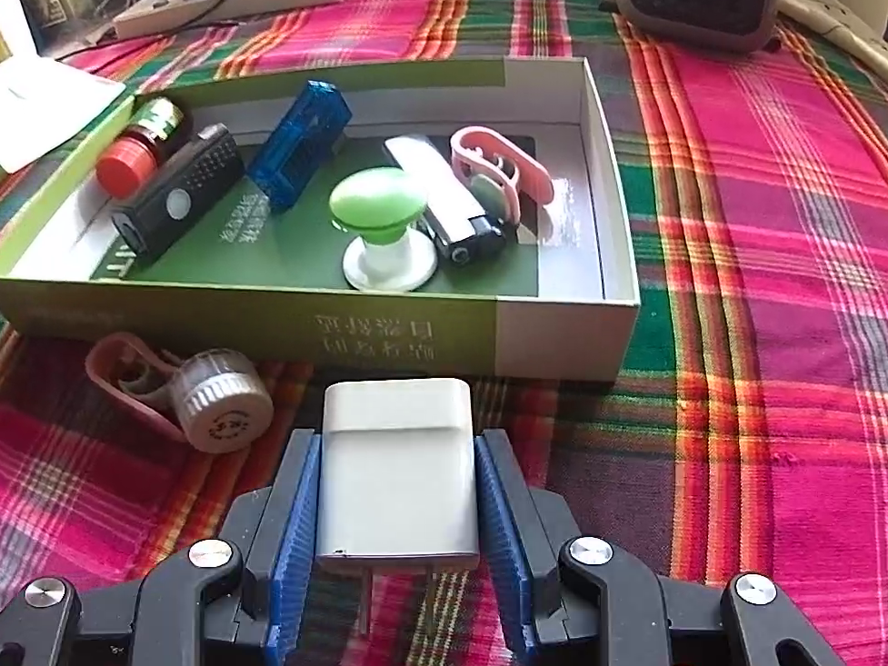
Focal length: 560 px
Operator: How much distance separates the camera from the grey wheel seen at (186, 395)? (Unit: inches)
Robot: about 5.8 in
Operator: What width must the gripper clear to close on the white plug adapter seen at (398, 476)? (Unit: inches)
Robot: about 1.2 in
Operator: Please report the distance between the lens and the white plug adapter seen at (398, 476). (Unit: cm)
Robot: about 10.9 cm
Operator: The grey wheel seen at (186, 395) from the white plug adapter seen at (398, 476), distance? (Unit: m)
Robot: about 0.071 m
